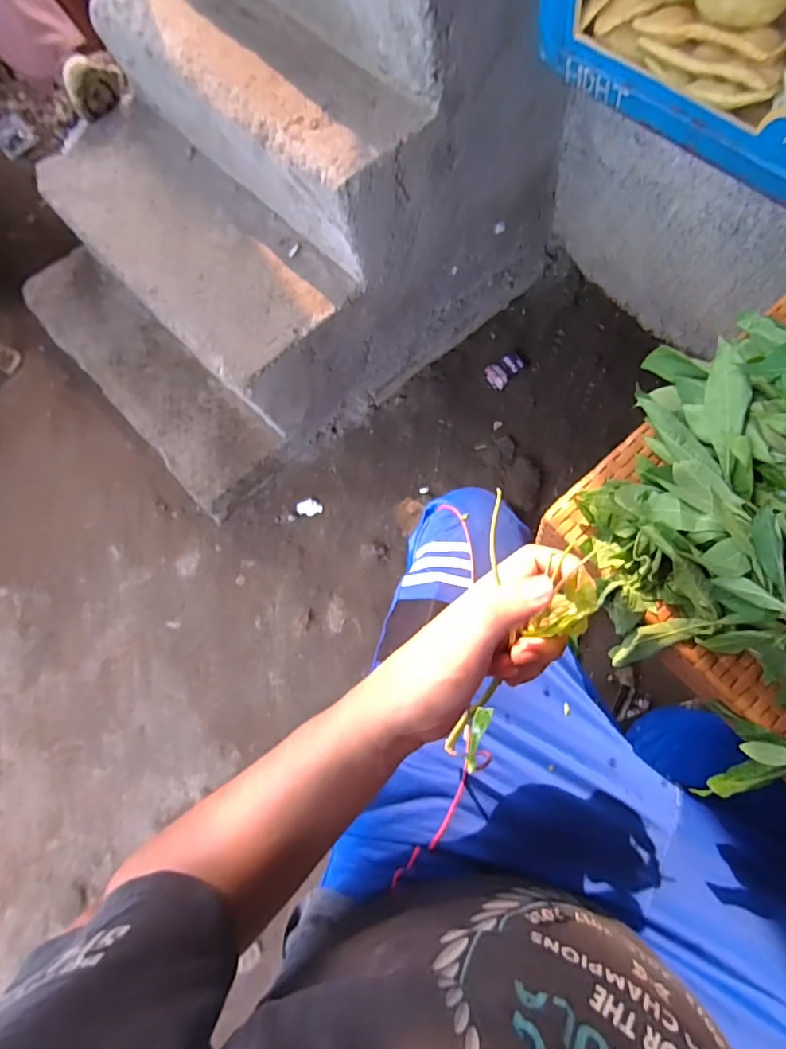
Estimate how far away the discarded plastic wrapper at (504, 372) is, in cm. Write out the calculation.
Edge pixels: (518, 354), (488, 384)
Actual size ~ 10.8 cm
Apparent size = sqrt((518 - 488)**2 + (384 - 354)**2) = 42 px
Focal length ~ 520 px
Depth = focal length * actual size / apparent size = 520 * 10.8 / 42 = 133.7 cm
